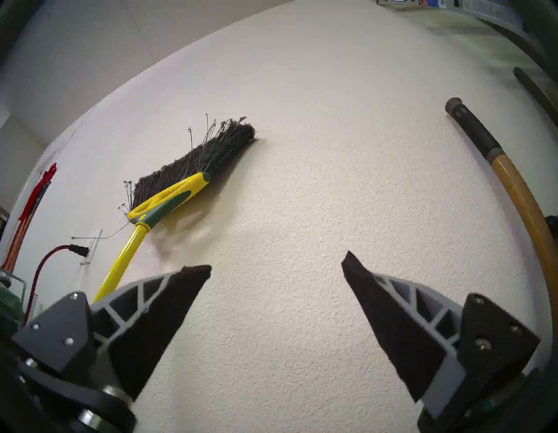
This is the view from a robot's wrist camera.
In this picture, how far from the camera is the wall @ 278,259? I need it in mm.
That's 363mm.
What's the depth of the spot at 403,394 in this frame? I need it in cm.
21.0cm from the camera.
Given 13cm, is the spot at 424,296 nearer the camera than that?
yes
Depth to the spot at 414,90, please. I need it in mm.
Roughly 470mm.
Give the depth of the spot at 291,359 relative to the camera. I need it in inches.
Depth: 10.9in.
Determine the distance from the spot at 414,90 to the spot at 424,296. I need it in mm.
They're about 598mm apart.
